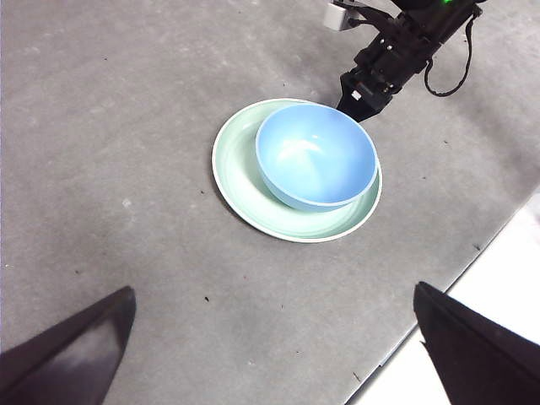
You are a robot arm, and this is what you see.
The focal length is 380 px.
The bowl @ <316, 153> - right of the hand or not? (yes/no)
yes
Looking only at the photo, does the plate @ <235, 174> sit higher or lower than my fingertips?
higher
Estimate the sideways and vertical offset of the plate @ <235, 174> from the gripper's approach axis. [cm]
4.8 centimeters left, then 5.2 centimeters down
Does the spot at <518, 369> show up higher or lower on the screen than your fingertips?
lower
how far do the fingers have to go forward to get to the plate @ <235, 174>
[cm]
about 31.9 centimeters
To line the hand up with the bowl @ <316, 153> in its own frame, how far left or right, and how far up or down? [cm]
4.9 centimeters right, then 3.8 centimeters down
